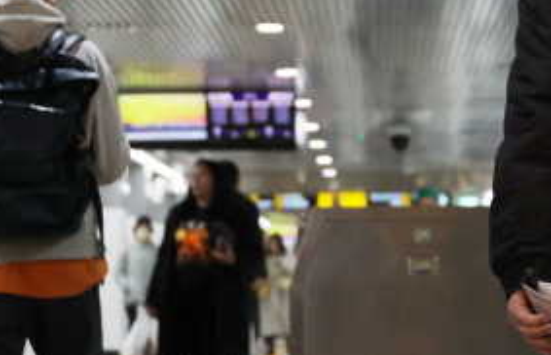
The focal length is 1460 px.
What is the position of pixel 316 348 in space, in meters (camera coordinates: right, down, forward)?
(0.11, 0.45, 3.88)

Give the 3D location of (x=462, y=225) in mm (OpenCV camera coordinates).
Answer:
(490, 125, 3827)

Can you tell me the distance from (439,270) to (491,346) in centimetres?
24

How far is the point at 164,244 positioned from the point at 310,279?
5.87 m

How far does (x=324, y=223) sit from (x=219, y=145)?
14.5 meters

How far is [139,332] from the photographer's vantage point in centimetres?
954

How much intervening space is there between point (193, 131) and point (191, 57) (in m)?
1.43

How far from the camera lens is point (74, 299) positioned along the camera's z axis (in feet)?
12.6

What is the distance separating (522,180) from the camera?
2.22 meters

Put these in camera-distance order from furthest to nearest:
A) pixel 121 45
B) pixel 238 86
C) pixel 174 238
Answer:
pixel 238 86, pixel 121 45, pixel 174 238

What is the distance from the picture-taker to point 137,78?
19.2m

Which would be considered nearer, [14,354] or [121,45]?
[14,354]

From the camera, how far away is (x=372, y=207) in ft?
12.4

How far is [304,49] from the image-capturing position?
54.3ft

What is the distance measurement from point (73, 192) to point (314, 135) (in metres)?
22.1

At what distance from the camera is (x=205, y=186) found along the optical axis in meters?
10.0

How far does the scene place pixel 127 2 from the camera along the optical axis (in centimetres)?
1375

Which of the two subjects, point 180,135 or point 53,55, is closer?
point 53,55

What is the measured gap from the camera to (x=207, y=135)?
728 inches

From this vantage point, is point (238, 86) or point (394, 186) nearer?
point (238, 86)

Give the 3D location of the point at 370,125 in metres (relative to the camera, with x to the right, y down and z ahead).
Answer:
(1.58, -0.85, 24.20)

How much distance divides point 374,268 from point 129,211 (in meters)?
24.8

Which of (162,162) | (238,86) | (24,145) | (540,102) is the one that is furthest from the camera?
(162,162)
